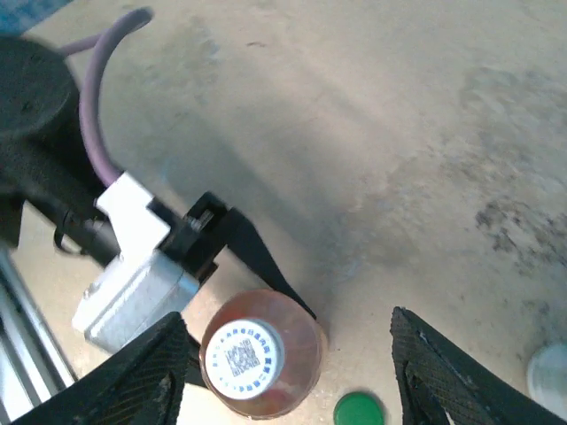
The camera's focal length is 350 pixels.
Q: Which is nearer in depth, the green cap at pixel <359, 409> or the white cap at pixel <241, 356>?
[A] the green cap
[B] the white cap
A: [B] the white cap
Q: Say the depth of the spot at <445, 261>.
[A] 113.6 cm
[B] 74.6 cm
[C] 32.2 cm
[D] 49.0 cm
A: [C] 32.2 cm
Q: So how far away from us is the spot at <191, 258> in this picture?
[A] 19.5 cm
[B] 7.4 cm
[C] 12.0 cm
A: [A] 19.5 cm
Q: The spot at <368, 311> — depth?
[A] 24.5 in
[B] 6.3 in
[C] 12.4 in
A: [C] 12.4 in
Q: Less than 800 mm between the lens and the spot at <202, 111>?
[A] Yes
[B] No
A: [A] Yes
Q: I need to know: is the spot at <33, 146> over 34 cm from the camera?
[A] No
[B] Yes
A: [A] No
